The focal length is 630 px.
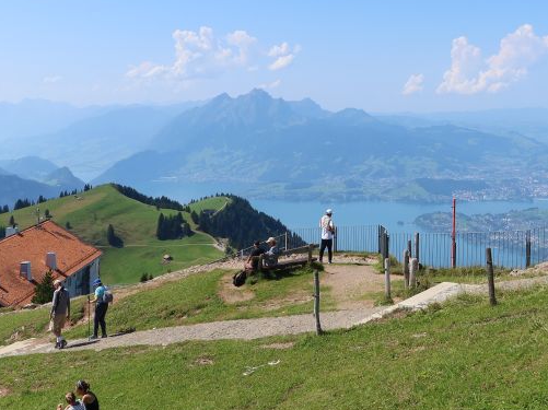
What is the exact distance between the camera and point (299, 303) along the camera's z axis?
25905 millimetres

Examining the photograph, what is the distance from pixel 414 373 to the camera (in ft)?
46.8

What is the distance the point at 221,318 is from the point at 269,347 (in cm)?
666

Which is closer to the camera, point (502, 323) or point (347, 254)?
point (502, 323)

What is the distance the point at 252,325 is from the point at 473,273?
33.4ft

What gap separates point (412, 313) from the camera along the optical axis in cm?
2000

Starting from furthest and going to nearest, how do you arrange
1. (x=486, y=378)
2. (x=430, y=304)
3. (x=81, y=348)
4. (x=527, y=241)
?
(x=527, y=241) → (x=81, y=348) → (x=430, y=304) → (x=486, y=378)

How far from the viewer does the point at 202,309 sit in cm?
2788

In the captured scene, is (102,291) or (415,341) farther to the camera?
(102,291)

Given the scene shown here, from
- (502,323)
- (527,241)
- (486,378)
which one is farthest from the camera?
(527,241)

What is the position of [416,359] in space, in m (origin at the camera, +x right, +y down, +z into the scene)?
(3.35, 3.72, 15.34)

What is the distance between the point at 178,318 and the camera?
27.5m

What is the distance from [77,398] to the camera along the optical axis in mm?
16186

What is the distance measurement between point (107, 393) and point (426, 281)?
42.9ft

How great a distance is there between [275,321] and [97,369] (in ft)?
21.9

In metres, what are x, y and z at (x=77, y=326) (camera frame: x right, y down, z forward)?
(-10.12, 6.28, 31.18)

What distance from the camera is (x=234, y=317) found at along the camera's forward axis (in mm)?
25738

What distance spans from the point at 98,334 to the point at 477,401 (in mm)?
19418

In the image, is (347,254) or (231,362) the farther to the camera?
(347,254)

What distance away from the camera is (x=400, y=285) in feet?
85.5

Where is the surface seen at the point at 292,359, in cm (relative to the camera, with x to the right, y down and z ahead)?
(49, 444, 1797)

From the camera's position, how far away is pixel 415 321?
756 inches

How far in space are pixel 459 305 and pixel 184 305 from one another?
1333 centimetres
